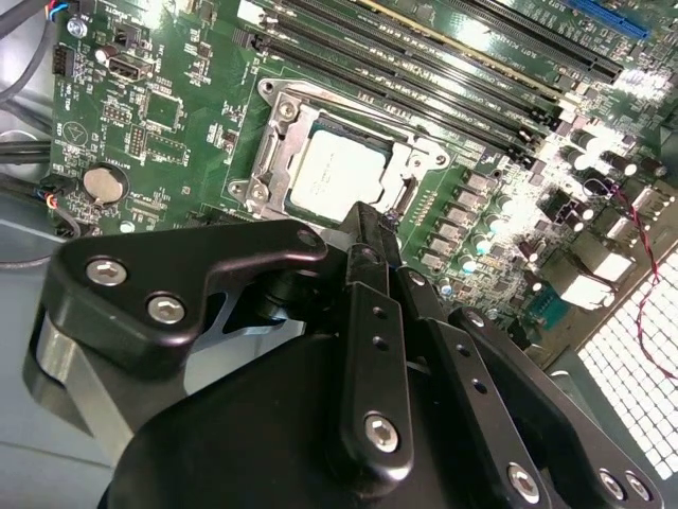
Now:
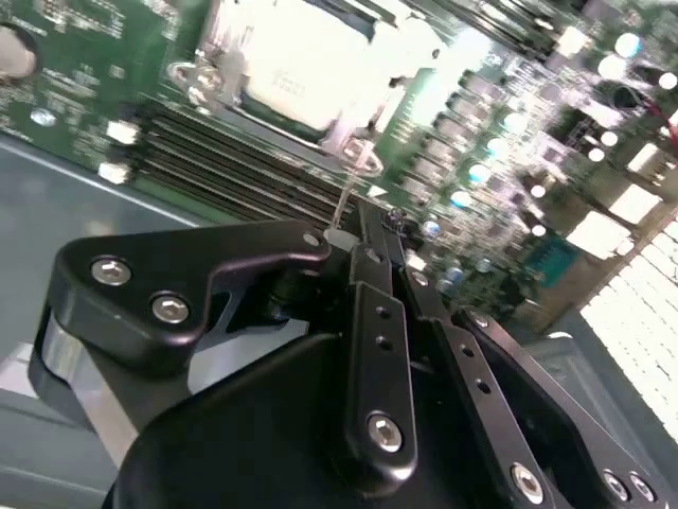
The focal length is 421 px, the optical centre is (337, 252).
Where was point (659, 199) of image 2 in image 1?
[632, 260]
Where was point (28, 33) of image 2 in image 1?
[119, 169]
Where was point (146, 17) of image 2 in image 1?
[209, 150]
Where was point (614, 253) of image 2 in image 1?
[600, 305]
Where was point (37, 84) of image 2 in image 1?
[123, 203]
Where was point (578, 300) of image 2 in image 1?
[575, 343]
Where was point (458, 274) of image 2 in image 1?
hidden
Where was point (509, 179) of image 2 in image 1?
[508, 246]
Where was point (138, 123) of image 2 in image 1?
hidden
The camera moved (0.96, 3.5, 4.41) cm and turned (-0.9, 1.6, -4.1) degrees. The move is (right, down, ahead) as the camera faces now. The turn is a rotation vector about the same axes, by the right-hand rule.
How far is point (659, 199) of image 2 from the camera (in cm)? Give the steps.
Same point in image 1: (632, 260)
Lens distortion: small
Without the rotation = (632, 260) rotated by (0.9, -1.6, 4.1) degrees = (614, 274)
Parallax in y = 274 − 199 = 75 px
Pixels from centre = 274 − 252 = 22 px
Depth = (focal length × move down − pixels from centre × move ahead) ÷ parallax = (421 × 3.5 − 22 × 4.41) ÷ 75 = (1473.5 − 97.02) ÷ 75 = 1376.48 ÷ 75 = 18.4 cm
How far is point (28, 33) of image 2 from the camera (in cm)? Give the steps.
Same point in image 1: (119, 169)
Lens distortion: small
Without the rotation = (119, 169) rotated by (0.9, -1.6, 4.1) degrees = (110, 145)
Parallax in y = 145 − 33 = 112 px
Pixels from centre = 145 − 252 = -107 px
Depth = (focal length × move down − pixels from centre × move ahead) ÷ parallax = (421 × 3.5 − (-107) × 4.41) ÷ 112 = (1473.5 − (-471.87)) ÷ 112 = 1945.37 ÷ 112 = 17.4 cm
